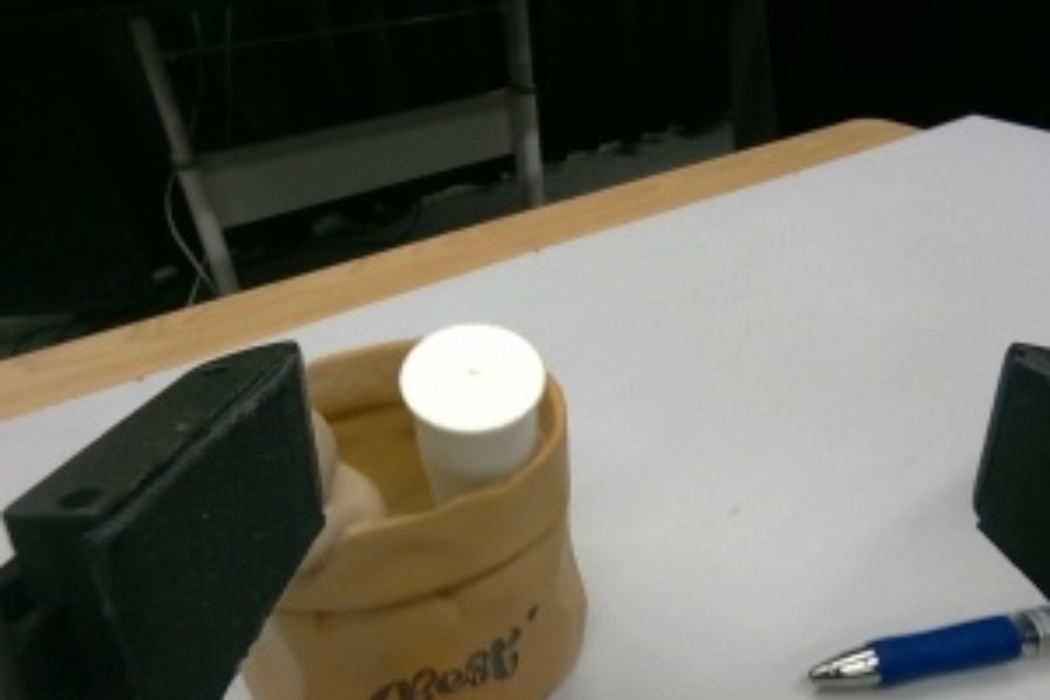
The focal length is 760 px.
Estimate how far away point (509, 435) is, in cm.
14.0
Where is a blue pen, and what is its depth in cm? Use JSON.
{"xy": [1030, 631], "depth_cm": 19.4}
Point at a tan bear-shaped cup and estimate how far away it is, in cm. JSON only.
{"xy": [421, 635], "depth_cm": 15.3}
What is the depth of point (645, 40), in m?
2.408
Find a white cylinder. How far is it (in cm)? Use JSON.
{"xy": [474, 376], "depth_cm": 14.2}
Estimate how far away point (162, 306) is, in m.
1.686
